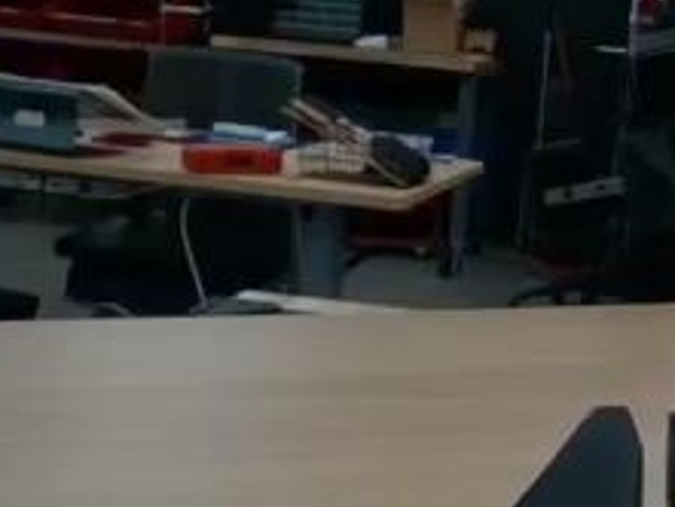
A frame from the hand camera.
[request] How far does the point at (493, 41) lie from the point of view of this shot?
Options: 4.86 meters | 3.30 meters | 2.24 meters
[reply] 4.86 meters
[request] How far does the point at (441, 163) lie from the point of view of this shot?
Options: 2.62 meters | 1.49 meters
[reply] 2.62 meters
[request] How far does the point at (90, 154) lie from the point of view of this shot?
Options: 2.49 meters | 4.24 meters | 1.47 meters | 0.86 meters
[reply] 2.49 meters
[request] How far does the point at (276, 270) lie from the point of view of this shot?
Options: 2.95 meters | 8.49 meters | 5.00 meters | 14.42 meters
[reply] 2.95 meters
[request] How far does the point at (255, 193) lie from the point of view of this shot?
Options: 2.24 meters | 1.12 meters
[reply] 2.24 meters
